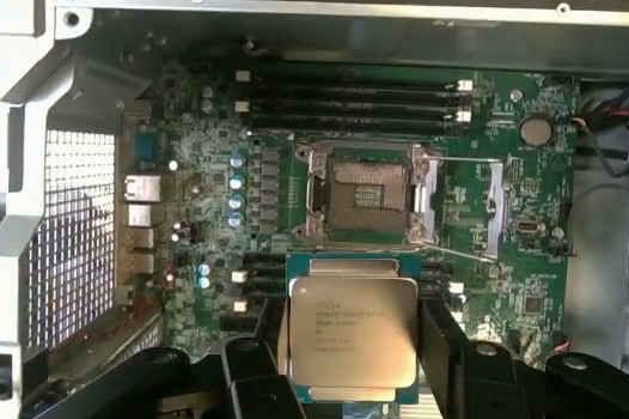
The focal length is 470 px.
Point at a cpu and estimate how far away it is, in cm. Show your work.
Position in the image: (350, 328)
Edges: (347, 401), (350, 255)
Size in pixels = √((350 − 347)² + (401 − 255)²) = 146 px
True size ≈ 4.3 cm
Distance = focal length × true size ÷ size in pixels = 470 × 4.3 ÷ 146 = 13.8 cm
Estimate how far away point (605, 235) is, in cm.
34.7
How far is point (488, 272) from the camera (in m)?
0.34
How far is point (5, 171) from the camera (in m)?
0.20
